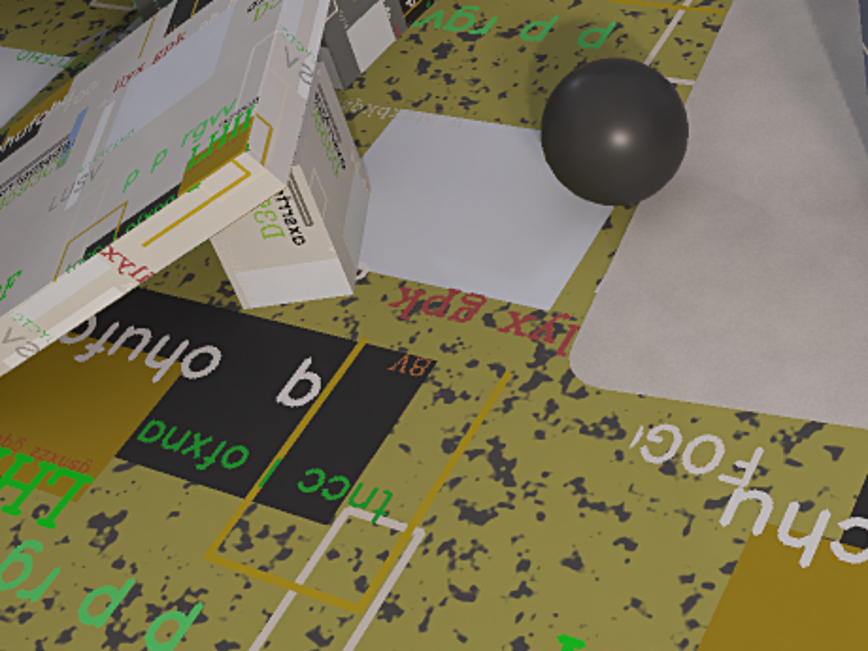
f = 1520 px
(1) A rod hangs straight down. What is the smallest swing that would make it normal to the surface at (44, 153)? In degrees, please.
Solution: 27 deg
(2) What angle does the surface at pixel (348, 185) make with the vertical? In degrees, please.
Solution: 0 deg
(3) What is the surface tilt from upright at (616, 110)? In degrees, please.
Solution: 53 deg
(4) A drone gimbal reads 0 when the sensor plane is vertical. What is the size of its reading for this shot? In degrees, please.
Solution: 43 deg
